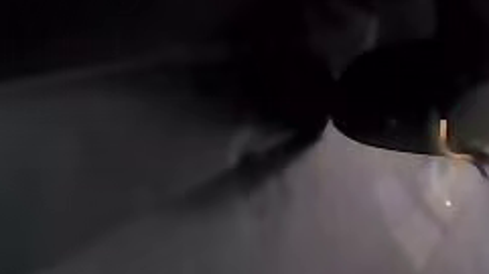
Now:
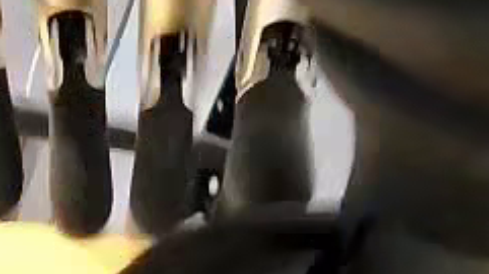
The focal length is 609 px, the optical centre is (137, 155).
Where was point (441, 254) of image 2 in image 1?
on the gripper
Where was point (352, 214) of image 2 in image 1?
on the gripper
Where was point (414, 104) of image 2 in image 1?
on the gripper
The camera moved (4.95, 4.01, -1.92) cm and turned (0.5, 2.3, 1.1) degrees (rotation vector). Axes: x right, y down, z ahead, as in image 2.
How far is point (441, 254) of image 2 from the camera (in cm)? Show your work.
Match in image 1: it moves with the camera, so can't triangulate
Depth by eye ≈ 7.9 cm
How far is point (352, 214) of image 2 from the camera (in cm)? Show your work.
Match in image 1: it moves with the camera, so can't triangulate
Depth by eye ≈ 8.8 cm
